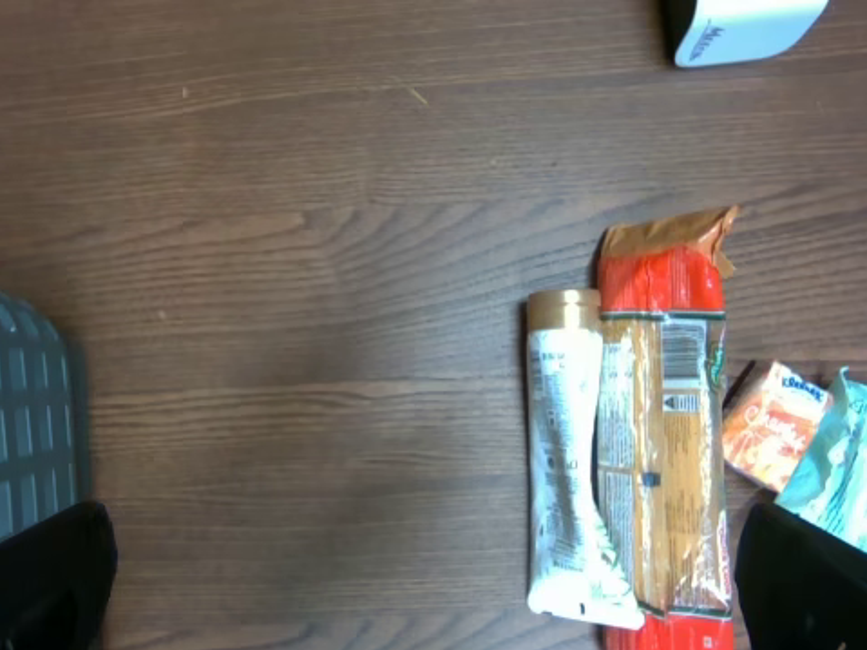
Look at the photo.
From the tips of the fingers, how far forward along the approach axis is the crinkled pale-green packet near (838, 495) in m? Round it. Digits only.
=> 0.22
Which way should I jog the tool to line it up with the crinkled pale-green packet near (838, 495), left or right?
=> right
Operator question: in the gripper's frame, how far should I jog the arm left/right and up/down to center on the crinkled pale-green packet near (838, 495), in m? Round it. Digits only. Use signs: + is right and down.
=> (0.27, 0.19)
